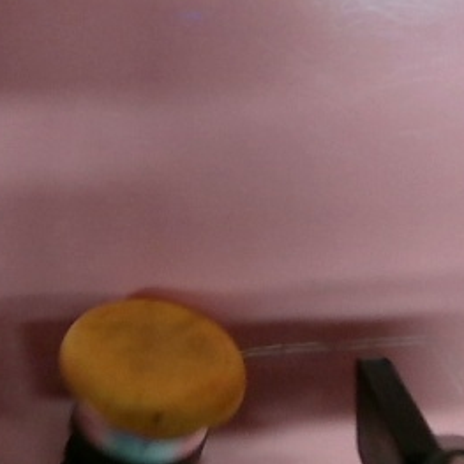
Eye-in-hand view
### how wide would u say the button is
Give it in millimetres. Answer in JSON.
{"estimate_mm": 42}

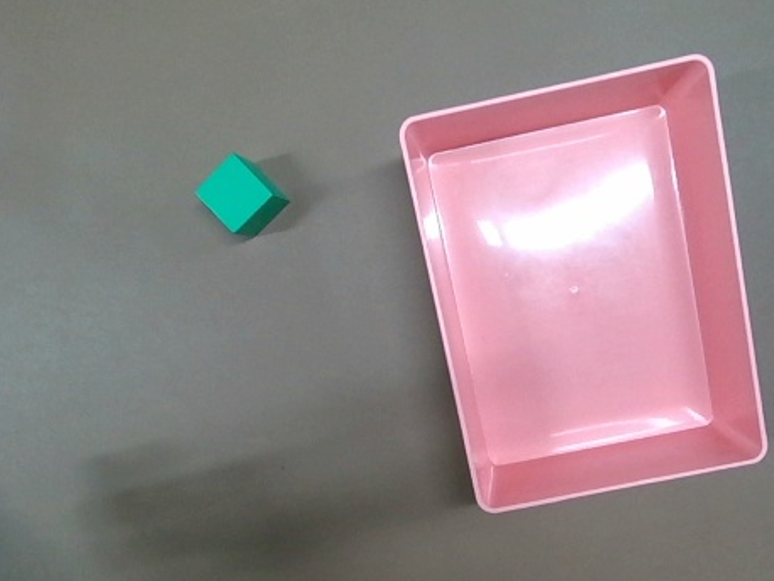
### how wide would u say the green cube is
Give it in millimetres. Answer in JSON.
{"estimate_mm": 63}

